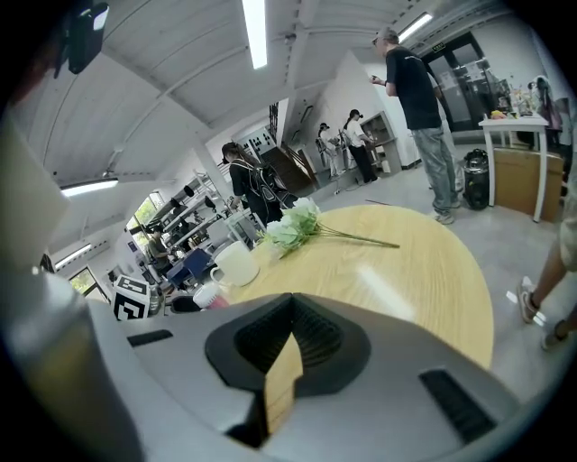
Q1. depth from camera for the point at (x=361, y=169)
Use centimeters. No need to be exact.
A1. That's 269cm.

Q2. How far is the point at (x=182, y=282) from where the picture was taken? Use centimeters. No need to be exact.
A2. 239cm from the camera.

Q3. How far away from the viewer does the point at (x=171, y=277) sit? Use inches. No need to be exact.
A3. Approximately 83in.

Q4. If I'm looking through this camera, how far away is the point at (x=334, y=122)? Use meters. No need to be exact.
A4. That's 3.32m.

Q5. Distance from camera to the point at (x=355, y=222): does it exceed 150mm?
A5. Yes.

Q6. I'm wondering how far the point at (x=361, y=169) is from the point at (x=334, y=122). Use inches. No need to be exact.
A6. 77in or so.

